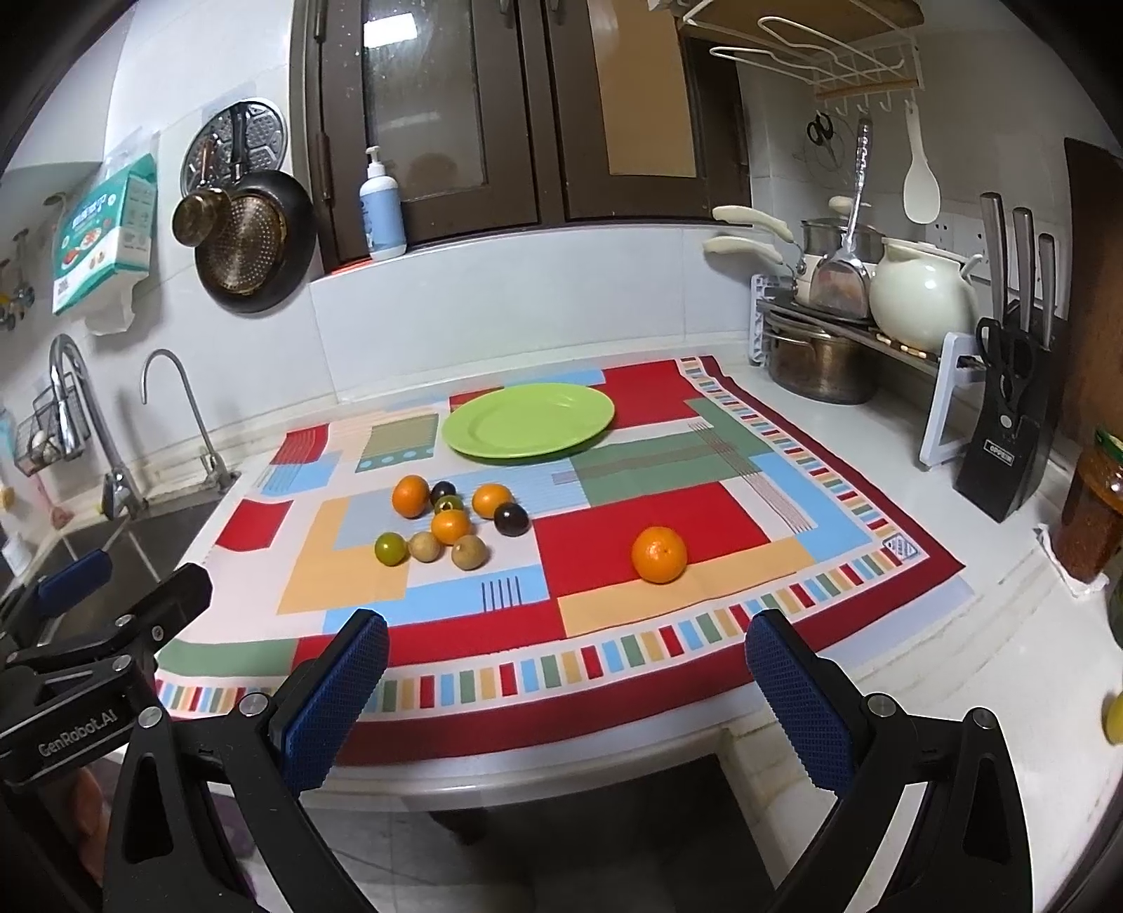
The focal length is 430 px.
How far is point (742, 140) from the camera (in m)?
0.55
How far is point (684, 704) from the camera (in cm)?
22.0
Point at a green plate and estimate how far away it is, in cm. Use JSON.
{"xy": [532, 420], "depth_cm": 56.1}
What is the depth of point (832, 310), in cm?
48.6
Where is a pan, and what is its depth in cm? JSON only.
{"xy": [255, 258], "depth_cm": 43.3}
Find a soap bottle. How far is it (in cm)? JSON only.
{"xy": [384, 230], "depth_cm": 51.0}
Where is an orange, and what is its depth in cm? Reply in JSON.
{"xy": [657, 550], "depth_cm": 29.4}
